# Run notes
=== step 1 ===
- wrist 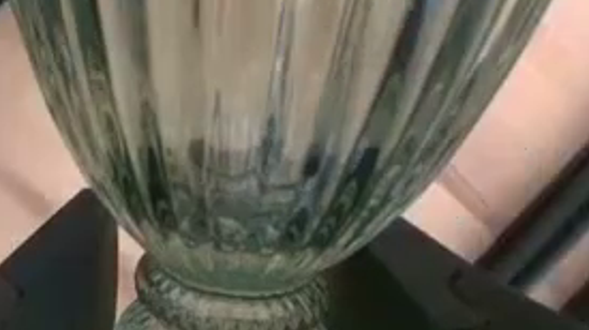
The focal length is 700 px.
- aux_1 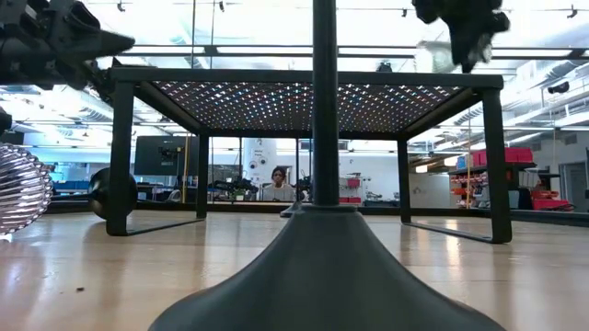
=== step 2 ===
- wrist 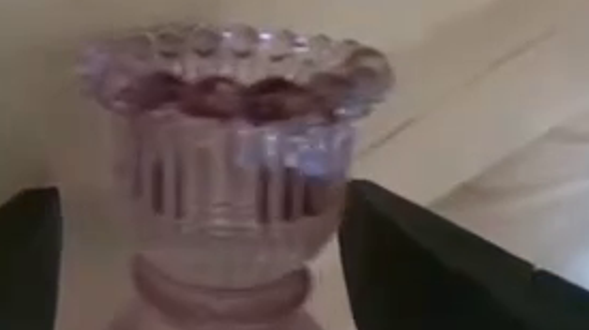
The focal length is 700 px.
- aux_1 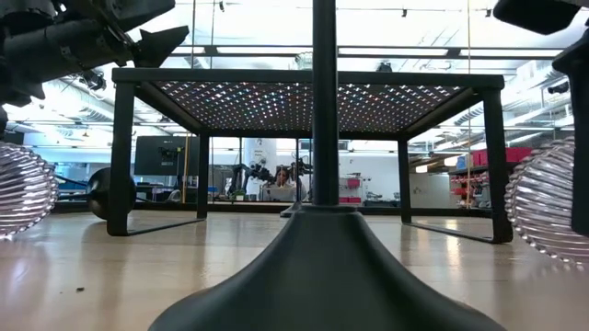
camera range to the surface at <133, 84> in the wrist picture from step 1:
6.8 centimetres.
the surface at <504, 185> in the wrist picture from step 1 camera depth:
39.2 centimetres.
